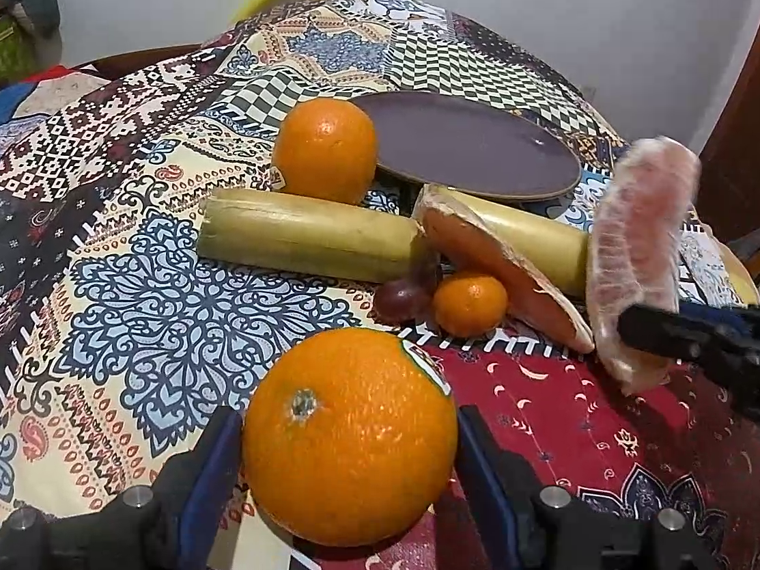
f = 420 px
Is the orange located at x=348, y=434 more than 1 inch in width? True or false?
True
Guess how far the orange located at x=348, y=434 is from the lens. No need to be exact.
4 inches from the camera.
